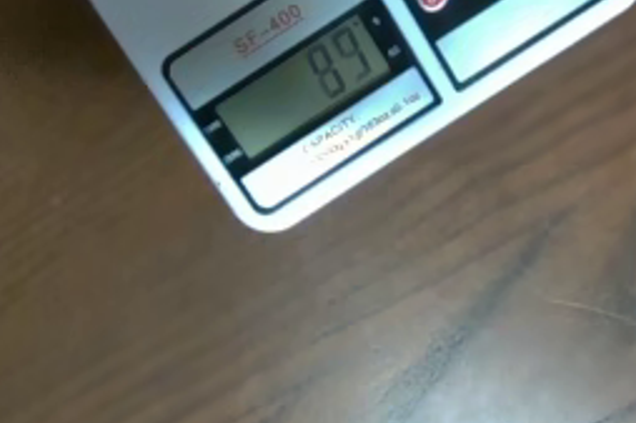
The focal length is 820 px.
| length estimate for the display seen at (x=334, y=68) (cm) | 5 |
